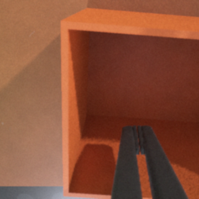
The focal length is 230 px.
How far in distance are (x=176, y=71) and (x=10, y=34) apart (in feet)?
0.404

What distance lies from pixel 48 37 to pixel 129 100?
7.6 centimetres

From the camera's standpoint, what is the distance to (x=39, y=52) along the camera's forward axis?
0.171 metres

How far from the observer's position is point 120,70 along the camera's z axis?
0.169 metres

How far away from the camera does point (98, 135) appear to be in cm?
15.9

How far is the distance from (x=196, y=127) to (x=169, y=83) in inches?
1.61

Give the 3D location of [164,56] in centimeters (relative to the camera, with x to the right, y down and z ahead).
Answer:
(4.7, -3.1, 16.3)

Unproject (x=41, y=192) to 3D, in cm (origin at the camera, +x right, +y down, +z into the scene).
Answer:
(-5.8, 9.2, 23.1)

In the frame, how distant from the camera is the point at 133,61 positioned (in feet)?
0.544

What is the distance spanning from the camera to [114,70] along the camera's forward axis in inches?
6.67

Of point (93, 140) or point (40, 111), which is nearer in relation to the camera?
point (93, 140)

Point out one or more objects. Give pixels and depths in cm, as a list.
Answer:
- bin (178, 95): 17.5 cm

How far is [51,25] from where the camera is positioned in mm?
162

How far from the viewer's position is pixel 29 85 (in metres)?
0.182

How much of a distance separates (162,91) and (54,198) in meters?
0.154

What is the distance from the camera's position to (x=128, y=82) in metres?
0.173
